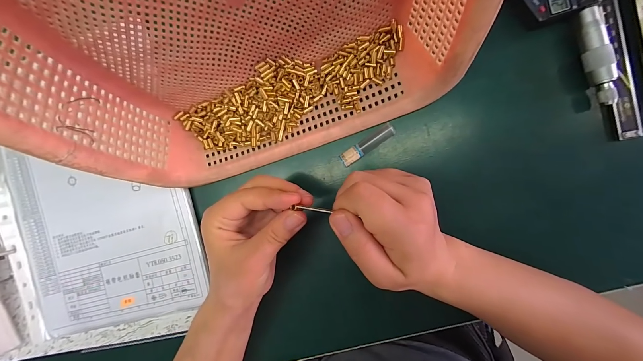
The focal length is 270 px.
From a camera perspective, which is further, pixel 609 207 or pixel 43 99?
pixel 609 207

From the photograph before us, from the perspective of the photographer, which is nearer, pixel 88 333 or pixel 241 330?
pixel 241 330

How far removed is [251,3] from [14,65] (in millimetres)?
148

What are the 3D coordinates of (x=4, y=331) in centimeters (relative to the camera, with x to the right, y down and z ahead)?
(-37.3, 17.8, 31.9)

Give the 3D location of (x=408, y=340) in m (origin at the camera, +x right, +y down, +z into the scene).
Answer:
(0.104, 0.192, 0.325)

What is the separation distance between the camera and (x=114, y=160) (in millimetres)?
213

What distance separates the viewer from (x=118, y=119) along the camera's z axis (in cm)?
22.2

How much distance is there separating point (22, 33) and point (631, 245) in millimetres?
473

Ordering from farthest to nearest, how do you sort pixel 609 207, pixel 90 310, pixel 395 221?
pixel 90 310 → pixel 609 207 → pixel 395 221

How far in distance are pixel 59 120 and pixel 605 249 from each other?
44.3 cm

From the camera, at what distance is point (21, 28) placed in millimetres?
164

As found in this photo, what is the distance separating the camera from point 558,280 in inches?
8.47

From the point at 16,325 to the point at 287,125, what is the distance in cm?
41.5

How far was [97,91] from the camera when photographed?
209mm

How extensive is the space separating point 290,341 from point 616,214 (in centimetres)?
32.0

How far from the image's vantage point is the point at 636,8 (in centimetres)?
21.4

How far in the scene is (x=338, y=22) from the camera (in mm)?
216

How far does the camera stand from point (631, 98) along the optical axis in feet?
0.72

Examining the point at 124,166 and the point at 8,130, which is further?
the point at 124,166

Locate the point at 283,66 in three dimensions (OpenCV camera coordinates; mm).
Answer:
(-35, -104, 248)

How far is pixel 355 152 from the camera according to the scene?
0.817 feet

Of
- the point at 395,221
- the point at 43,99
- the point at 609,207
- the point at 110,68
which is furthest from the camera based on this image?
the point at 609,207

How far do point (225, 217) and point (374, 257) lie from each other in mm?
106
